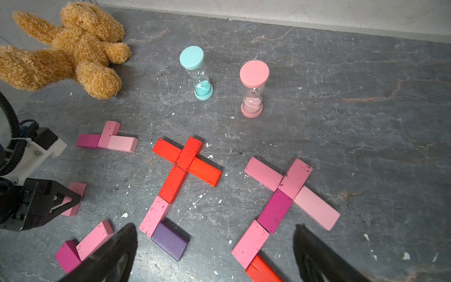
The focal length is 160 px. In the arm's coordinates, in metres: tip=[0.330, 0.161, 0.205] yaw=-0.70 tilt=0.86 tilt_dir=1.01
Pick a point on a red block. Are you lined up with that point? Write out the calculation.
Red block: at (263, 271)
Going straight down, the gripper lands at: (235, 218)
Offset right in the picture: about 0.038 m
Offset up in the picture: about -0.066 m
Picture right, in the arm's axes = (cos(yaw), sin(yaw)) = (cos(-0.70), sin(-0.70)) = (0.765, -0.644)
Picture up, in the arm's axes = (-sin(yaw), cos(yaw)) = (0.644, 0.765)
Move = offset right * picture right + offset up * picture up = 0.038 * (0.765, -0.644) + (-0.066) * (0.644, 0.765) = (-0.013, -0.075) m
Target = tip + move = (0.330, 0.161) + (-0.013, -0.075) = (0.317, 0.086) m
Distance to move = sqrt((-0.013)^2 + (-0.075)^2) = 0.076 m
Lined up (within 0.02 m)? 0.076 >= 0.02, so no
